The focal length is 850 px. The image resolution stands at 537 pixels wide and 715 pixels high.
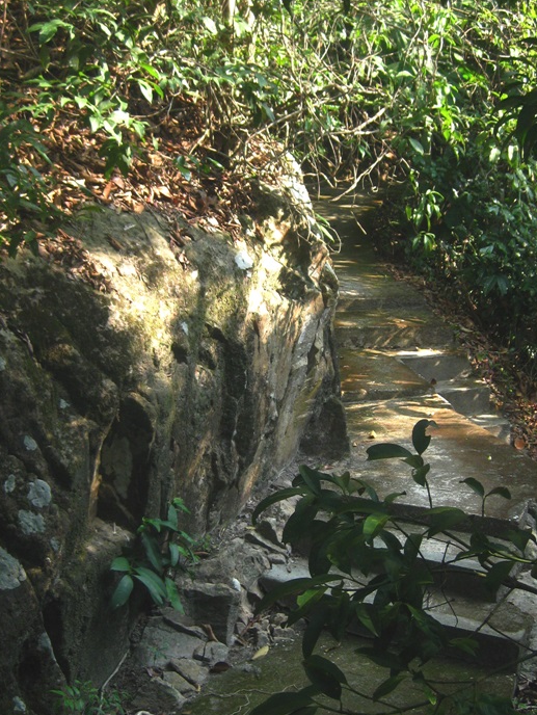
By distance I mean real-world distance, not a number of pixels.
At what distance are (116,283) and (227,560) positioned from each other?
1475 millimetres

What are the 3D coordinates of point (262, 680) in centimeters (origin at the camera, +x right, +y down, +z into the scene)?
(-2, 131, 343)

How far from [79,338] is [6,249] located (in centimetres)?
41

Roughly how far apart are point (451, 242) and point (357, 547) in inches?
284

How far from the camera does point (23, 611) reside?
9.12ft

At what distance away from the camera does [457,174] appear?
845cm

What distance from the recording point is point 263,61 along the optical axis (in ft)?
16.0

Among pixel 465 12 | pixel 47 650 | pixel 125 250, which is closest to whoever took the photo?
pixel 47 650

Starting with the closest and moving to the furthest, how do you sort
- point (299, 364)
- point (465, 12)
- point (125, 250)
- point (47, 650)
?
point (47, 650), point (125, 250), point (299, 364), point (465, 12)

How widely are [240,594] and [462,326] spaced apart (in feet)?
16.6

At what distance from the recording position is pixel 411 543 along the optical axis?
6.76 ft

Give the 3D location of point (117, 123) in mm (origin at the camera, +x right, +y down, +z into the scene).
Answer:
(-653, -1018, 3721)

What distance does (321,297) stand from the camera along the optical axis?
5.40 meters

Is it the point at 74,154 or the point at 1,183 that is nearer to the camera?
the point at 1,183

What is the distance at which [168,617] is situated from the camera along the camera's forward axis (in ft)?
12.0

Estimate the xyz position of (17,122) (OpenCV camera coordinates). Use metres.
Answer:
(-0.93, -0.87, 3.19)

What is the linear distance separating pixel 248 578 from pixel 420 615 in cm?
218

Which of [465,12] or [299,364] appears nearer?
[299,364]

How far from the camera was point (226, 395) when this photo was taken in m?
4.18

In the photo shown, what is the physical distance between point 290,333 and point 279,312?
0.75 feet

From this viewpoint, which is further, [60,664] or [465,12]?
[465,12]

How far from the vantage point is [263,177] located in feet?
16.2

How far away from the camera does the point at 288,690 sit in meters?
3.34
